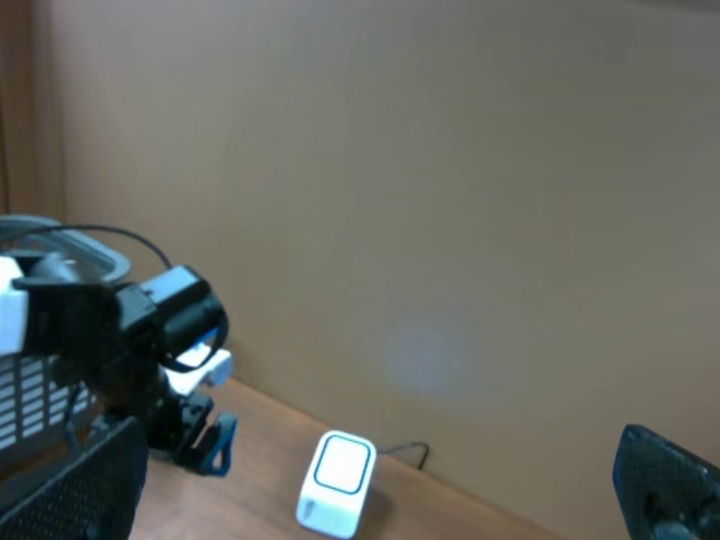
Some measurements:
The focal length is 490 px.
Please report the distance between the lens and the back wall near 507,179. 61.9 cm
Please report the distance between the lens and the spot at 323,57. 68.3 cm
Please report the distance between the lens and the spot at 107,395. 39.3 cm
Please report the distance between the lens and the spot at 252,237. 84.0 cm
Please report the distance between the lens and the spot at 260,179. 79.6 cm
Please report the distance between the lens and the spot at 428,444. 80.9 cm
